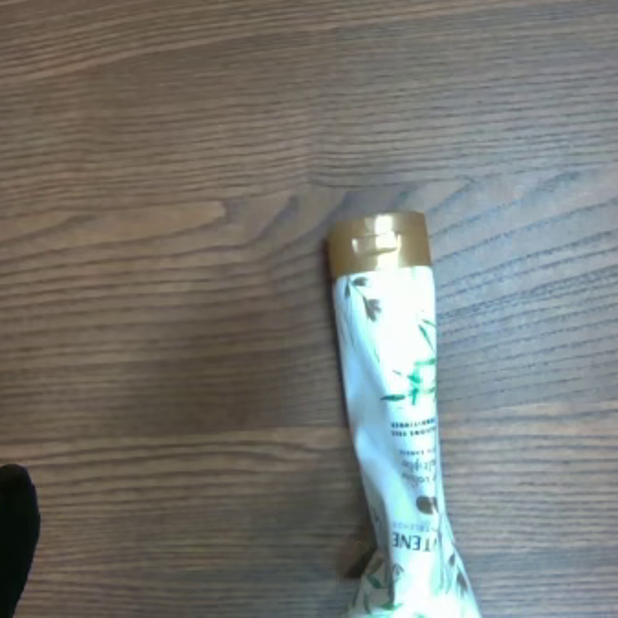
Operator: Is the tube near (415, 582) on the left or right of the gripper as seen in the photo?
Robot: It's right for the tube near (415, 582).
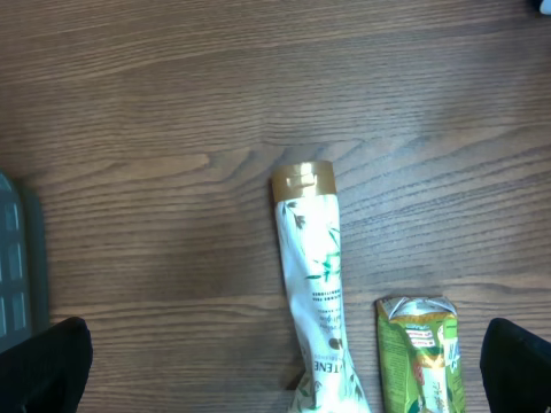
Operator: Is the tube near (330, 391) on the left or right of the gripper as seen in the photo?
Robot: It's right for the tube near (330, 391).
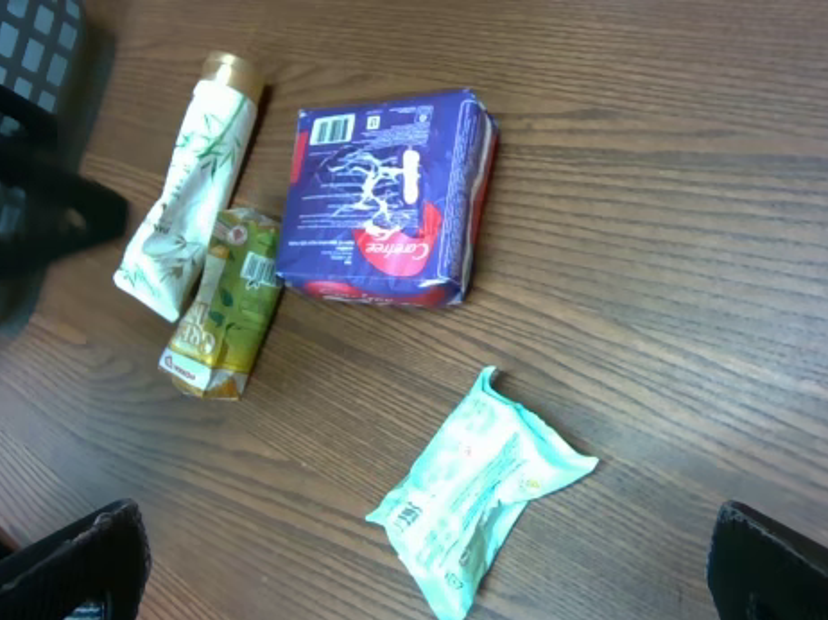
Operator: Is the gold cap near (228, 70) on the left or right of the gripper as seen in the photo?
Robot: It's left for the gold cap near (228, 70).
